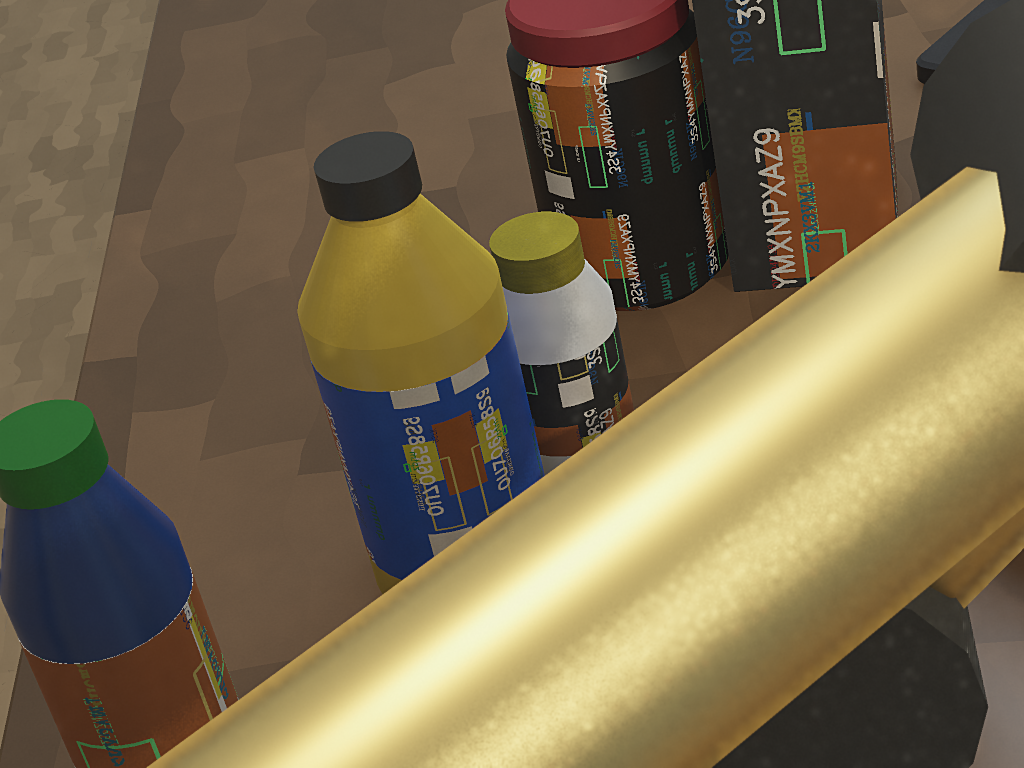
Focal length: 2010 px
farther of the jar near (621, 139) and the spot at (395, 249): the jar near (621, 139)
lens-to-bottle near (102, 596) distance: 52.8 centimeters
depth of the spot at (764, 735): 37.5 centimeters
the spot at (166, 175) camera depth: 94.7 centimeters
